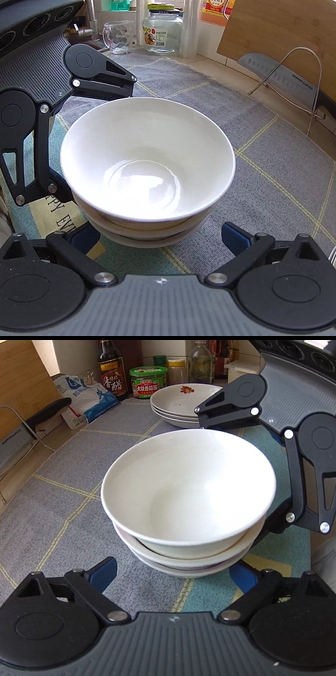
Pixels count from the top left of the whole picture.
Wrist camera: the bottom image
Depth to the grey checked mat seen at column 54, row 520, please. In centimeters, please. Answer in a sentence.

The z-distance from the camera to the grey checked mat seen at column 54, row 520 is 21.8 cm.

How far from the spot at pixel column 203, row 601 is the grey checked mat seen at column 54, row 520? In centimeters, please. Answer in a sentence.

The actual distance between the grey checked mat seen at column 54, row 520 and the spot at pixel column 203, row 601 is close to 20.0 cm.

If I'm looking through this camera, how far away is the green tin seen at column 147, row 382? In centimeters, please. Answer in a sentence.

The green tin seen at column 147, row 382 lies at roughly 42.0 cm from the camera.

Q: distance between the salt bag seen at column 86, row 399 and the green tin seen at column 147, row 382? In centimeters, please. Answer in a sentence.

Going straight from the salt bag seen at column 86, row 399 to the green tin seen at column 147, row 382 covers 16.2 cm.

